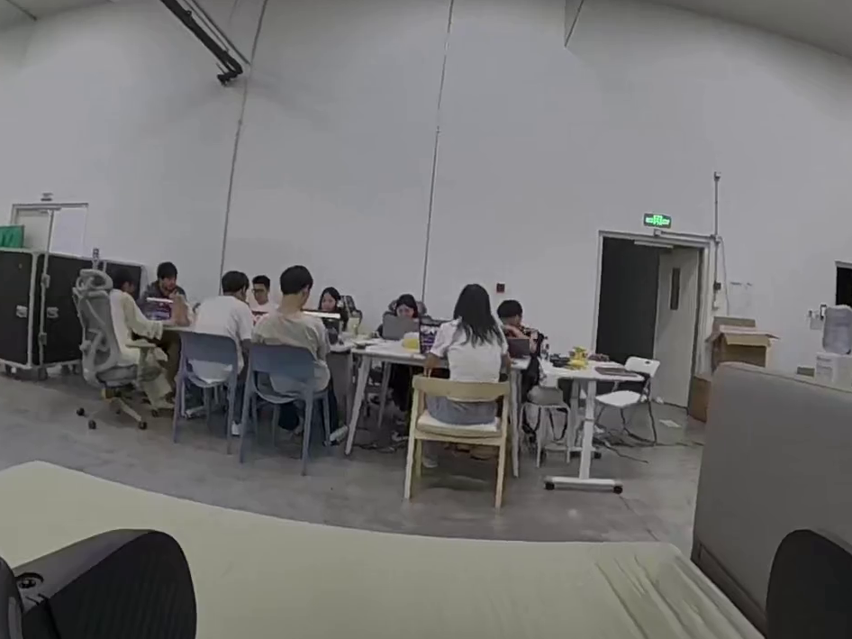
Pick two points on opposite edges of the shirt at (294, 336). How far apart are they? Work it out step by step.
Real size ≈ 48.3 cm
Edge pixels: (267, 313), (327, 363)
Size in the image = √((327 − 267)² + (363 − 313)²) = 78 px
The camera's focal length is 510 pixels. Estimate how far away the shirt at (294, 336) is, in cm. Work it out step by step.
Depth = focal length × real size / size in the image = 510 × 48.3 / 78 = 315.8 cm
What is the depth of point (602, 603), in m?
0.944
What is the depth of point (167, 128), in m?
5.927
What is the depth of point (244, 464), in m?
2.948
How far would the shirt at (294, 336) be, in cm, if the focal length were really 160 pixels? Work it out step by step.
Depth = focal length × real size / size in the image = 160 × 48.3 / 78 = 99.1 cm
